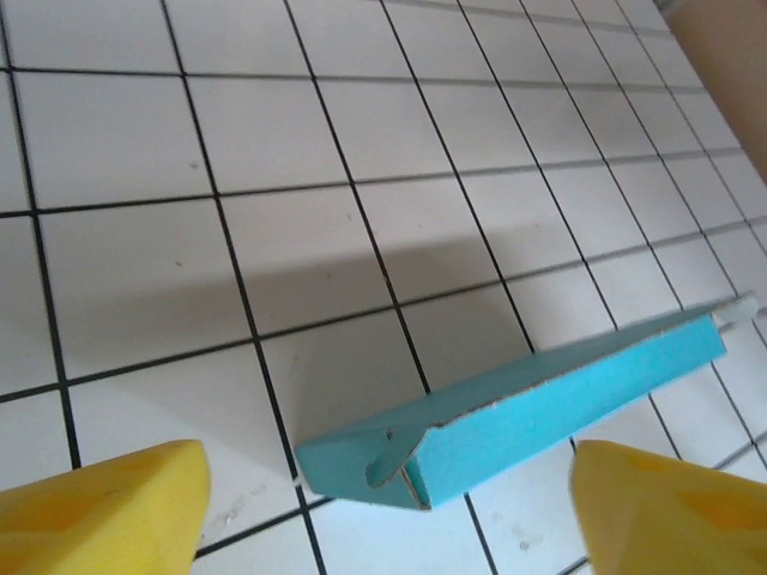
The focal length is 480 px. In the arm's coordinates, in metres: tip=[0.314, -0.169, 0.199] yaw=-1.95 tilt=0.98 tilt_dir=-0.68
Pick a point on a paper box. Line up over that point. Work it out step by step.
Paper box: pixel (420, 454)
Where the gripper would land: (241, 497)
Error right in the picture ≈ 0.036 m
Error up in the picture ≈ 0.010 m
Picture right, in the arm's axes = (cos(yaw), sin(yaw)) = (cos(-1.95), sin(-1.95)) = (-0.370, -0.929)
Picture up, in the arm's axes = (-sin(yaw), cos(yaw)) = (0.929, -0.370)
Move = error right * picture right + error up * picture up = 0.036 * (-0.370, -0.929) + 0.010 * (0.929, -0.370) = (-0.004, -0.037) m
Target = tip + move = (0.314, -0.169) + (-0.004, -0.037) = (0.310, -0.206) m
Distance to move = sqrt((-0.004)^2 + (-0.037)^2) = 0.037 m
Already lined up (within 0.02 m)? 0.037 >= 0.02, so no
